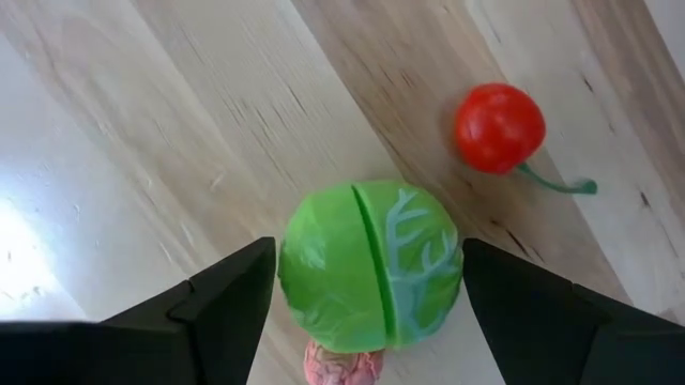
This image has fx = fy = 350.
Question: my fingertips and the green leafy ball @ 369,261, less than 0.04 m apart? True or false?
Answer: true

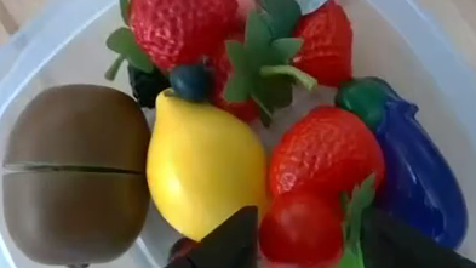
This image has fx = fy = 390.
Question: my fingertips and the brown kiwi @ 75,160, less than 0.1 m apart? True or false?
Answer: true

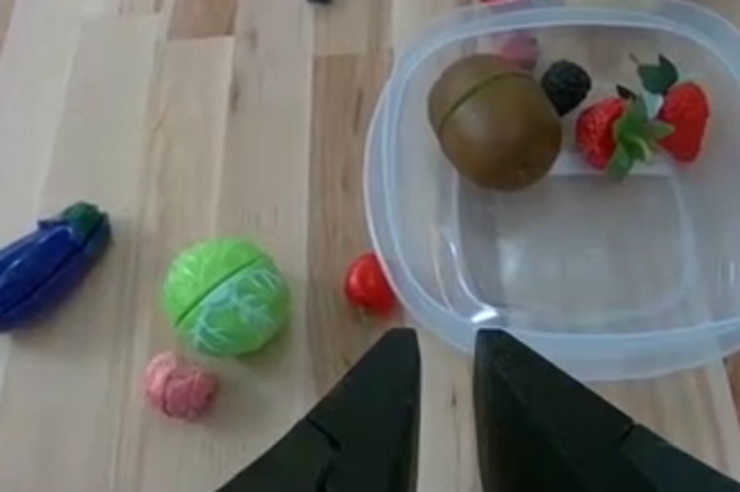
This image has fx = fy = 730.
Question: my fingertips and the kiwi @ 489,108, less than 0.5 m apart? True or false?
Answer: true

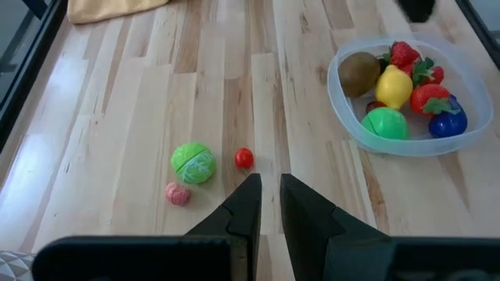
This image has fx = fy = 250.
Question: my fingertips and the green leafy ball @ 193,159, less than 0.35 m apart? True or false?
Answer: true

